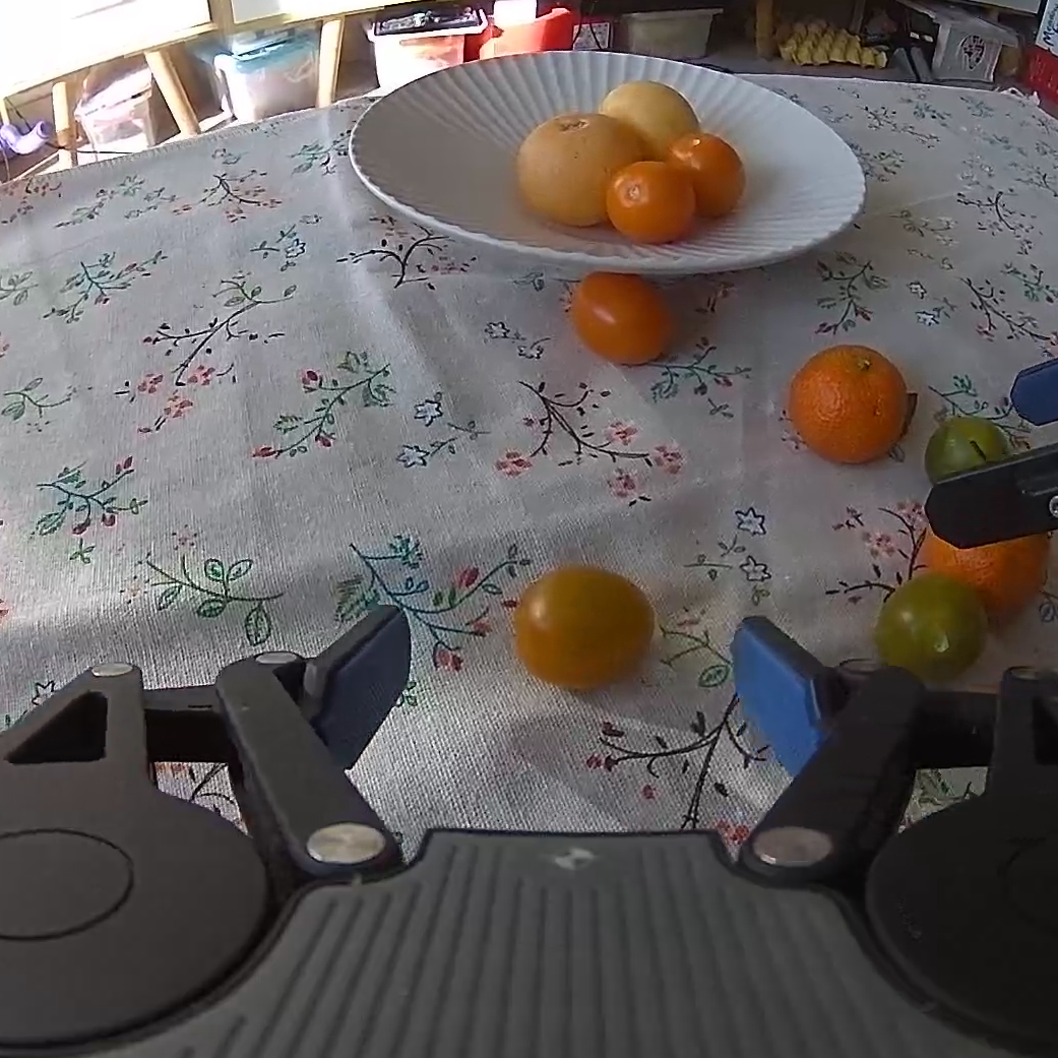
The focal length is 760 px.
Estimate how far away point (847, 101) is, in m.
0.448
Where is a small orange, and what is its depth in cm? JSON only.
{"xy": [622, 317], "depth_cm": 24.5}
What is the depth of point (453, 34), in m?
1.093
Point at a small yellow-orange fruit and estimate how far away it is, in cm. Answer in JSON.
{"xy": [583, 627], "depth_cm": 16.4}
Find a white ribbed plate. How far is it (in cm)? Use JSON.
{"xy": [414, 163], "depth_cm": 28.9}
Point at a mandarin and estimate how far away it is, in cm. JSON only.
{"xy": [848, 403], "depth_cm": 21.5}
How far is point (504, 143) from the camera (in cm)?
33.1
